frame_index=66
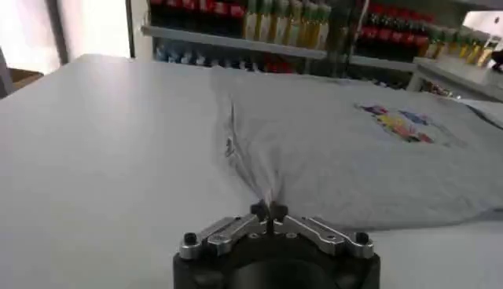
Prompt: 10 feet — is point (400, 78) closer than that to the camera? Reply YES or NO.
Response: YES.

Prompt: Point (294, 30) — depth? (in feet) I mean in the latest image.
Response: 4.1 feet.

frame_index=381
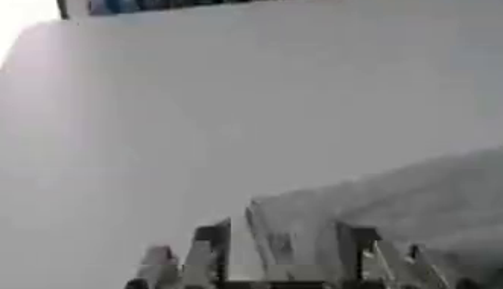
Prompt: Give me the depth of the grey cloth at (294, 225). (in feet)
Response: 1.0 feet.

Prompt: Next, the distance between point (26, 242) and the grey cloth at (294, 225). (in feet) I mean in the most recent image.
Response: 0.5 feet.

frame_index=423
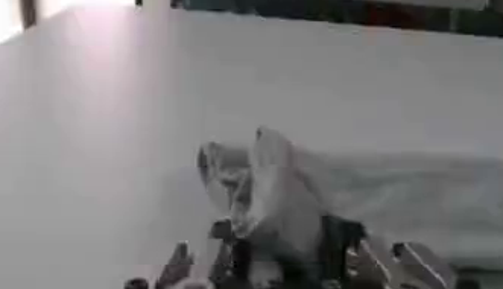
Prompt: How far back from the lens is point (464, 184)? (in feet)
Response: 0.9 feet.

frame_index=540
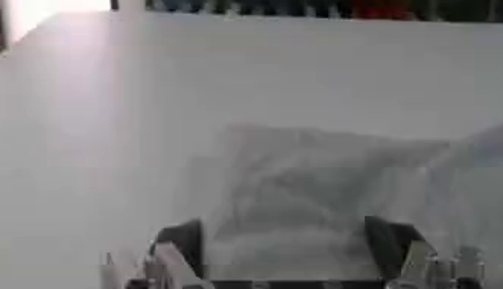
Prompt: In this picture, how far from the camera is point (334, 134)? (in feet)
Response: 1.1 feet.

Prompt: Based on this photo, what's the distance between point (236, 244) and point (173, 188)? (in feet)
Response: 0.2 feet.

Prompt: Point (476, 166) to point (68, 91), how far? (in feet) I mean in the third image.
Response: 0.9 feet.

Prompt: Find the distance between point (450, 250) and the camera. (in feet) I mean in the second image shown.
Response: 0.9 feet.

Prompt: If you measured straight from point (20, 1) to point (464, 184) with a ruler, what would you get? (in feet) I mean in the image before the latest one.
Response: 6.8 feet.

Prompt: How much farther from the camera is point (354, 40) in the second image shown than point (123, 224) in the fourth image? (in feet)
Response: 0.9 feet.

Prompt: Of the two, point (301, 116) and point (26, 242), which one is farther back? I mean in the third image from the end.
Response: Point (301, 116).

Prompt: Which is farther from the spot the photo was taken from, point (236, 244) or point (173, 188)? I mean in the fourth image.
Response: Point (173, 188).

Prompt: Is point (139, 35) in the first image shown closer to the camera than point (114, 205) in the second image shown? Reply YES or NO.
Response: NO.

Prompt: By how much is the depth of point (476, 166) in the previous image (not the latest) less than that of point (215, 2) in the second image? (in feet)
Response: 3.7 feet.

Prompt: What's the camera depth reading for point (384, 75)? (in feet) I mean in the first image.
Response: 4.7 feet.

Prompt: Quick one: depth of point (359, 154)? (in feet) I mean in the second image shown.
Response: 1.2 feet.

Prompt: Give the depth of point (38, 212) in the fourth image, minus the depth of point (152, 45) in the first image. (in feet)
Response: -3.2 feet.

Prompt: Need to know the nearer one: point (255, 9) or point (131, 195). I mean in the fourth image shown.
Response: Point (131, 195).

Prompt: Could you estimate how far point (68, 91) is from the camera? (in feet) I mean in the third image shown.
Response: 1.2 feet.

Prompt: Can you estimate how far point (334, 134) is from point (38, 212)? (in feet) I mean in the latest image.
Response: 0.6 feet.

